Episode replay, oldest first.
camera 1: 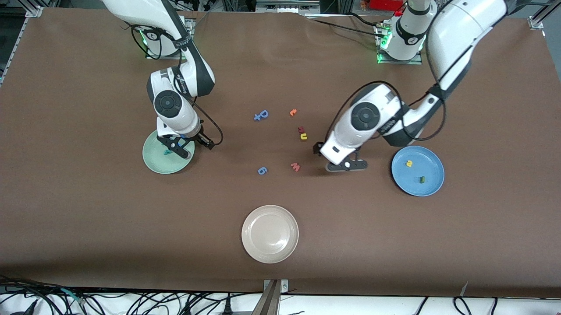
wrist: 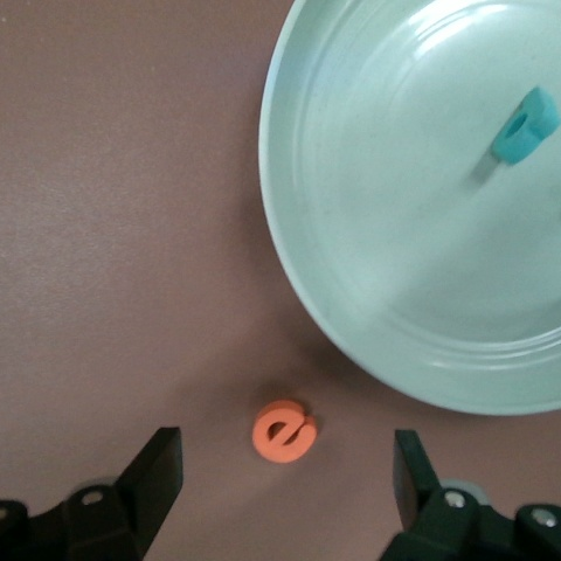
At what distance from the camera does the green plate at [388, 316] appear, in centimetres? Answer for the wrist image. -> about 19 cm
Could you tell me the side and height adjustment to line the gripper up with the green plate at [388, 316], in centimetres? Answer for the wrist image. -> 4 cm to the right, then 4 cm up
